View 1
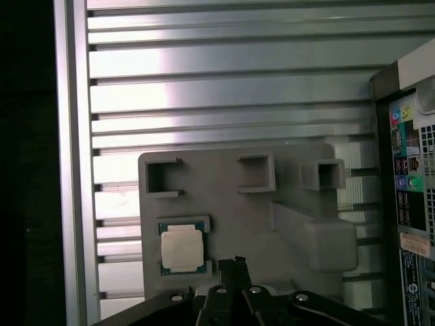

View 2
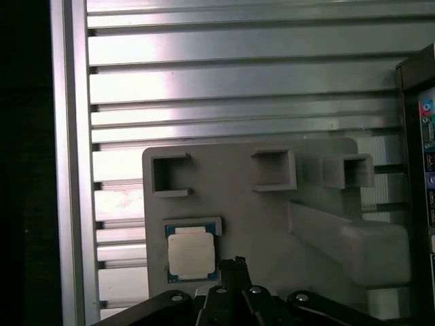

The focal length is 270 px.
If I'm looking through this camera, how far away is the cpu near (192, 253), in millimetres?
251 mm

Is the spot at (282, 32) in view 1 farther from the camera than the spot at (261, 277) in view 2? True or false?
true

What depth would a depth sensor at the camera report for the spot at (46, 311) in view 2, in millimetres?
1085 mm

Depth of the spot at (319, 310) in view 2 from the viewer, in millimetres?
99 mm

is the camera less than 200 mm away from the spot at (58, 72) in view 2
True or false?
false

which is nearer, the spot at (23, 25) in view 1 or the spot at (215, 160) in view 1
the spot at (215, 160) in view 1

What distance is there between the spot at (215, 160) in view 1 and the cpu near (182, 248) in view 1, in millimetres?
99 mm

